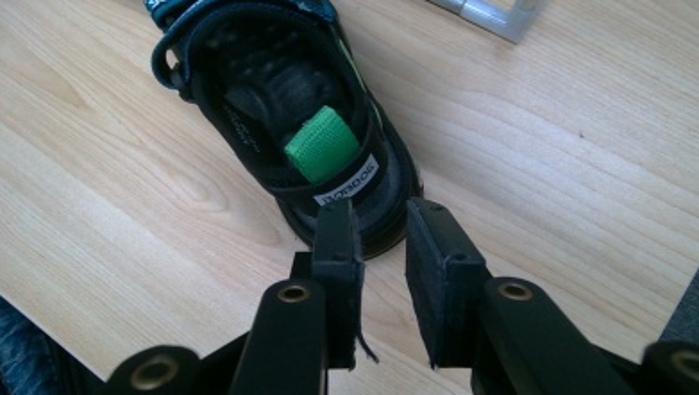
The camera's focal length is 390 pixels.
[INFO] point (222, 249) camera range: 21.7 cm
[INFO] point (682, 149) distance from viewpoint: 19.5 cm
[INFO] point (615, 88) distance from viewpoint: 20.3 cm
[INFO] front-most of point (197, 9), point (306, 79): point (197, 9)
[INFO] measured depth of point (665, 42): 20.4 cm
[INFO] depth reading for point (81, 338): 21.9 cm
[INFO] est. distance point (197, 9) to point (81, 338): 19.4 cm
